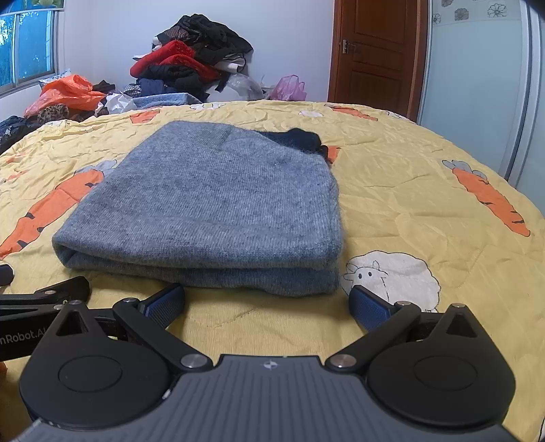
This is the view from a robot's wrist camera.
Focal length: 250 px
<question>depth of pixel (374, 103)
I need it in cm. Use a full sentence.</question>
<answer>The camera sees pixel (374, 103) at a depth of 214.5 cm.</answer>
<question>depth of pixel (105, 373)
I need it in cm. Use a full sentence.</question>
<answer>The camera sees pixel (105, 373) at a depth of 4.3 cm.</answer>
<question>depth of pixel (330, 15)
I need it in cm. Use a full sentence.</question>
<answer>The camera sees pixel (330, 15) at a depth of 170.6 cm.</answer>
<question>depth of pixel (369, 197)
I need it in cm. Use a full sentence.</question>
<answer>The camera sees pixel (369, 197) at a depth of 24.5 cm.</answer>
<question>depth of pixel (172, 270)
I need it in cm. Use a full sentence.</question>
<answer>The camera sees pixel (172, 270) at a depth of 14.4 cm.</answer>
<question>depth of pixel (65, 117)
I need it in cm. Use a full sentence.</question>
<answer>The camera sees pixel (65, 117) at a depth of 70.2 cm.</answer>
